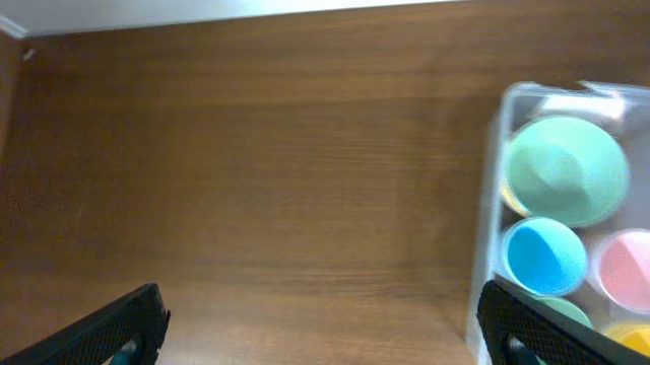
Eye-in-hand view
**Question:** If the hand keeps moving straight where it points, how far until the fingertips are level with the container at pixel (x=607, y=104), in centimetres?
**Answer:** 28.4 centimetres.

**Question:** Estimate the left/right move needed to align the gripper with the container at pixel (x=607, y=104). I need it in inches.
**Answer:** 12.0 inches right.

